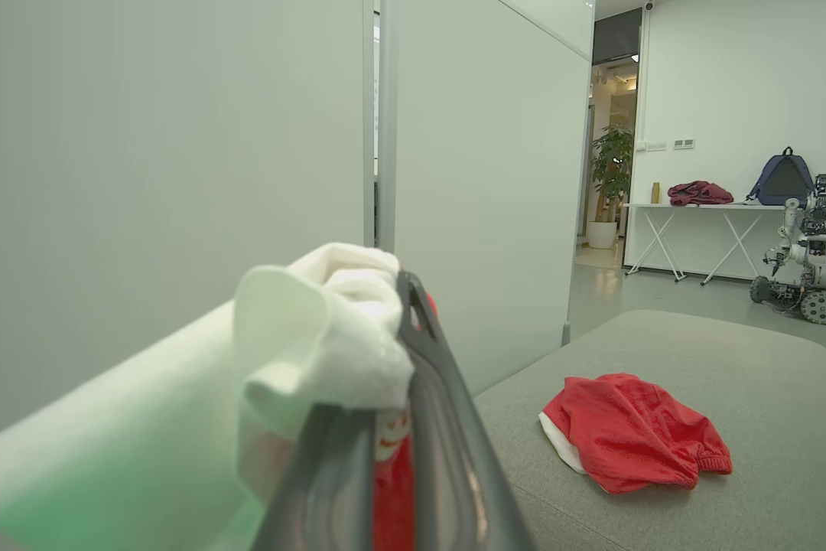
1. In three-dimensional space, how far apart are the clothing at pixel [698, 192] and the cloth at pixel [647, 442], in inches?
That's roughly 155.5 inches.
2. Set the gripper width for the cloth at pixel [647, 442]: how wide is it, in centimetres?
I'd estimate 18.6 centimetres.
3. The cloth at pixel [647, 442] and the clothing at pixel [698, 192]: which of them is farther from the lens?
The clothing is further away.
